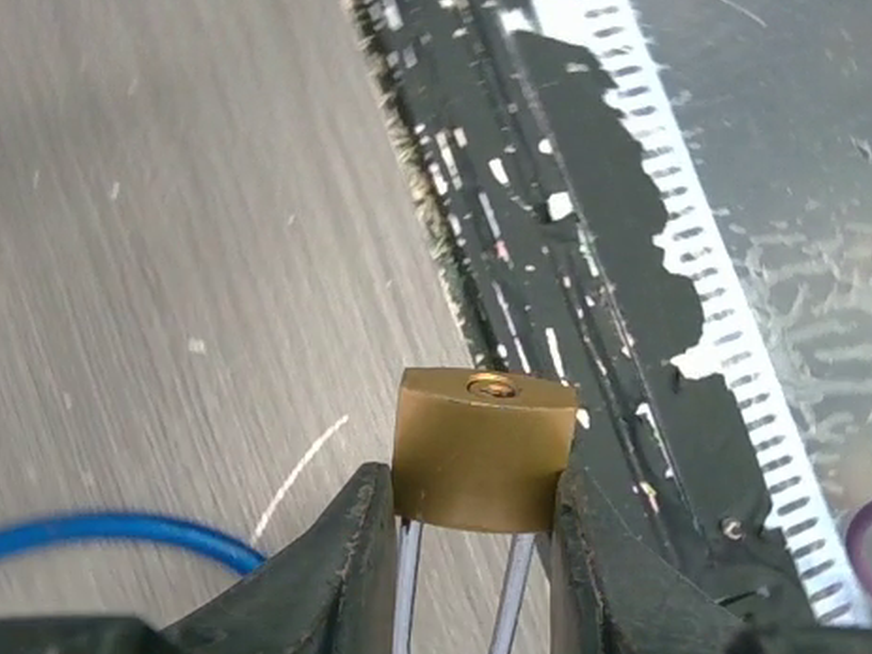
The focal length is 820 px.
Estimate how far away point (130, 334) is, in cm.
35.5
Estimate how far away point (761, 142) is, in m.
0.414
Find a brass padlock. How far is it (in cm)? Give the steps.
Position in the image: (486, 425)
Edges: (396, 442), (568, 461)
Apparent size = sqrt((568 - 396)**2 + (461 - 442)**2) = 173 px
True size ~ 2.9 cm
Distance from the camera = focal length * true size / apparent size = 820 * 2.9 / 173 = 13.7 cm
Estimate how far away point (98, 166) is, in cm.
36.1
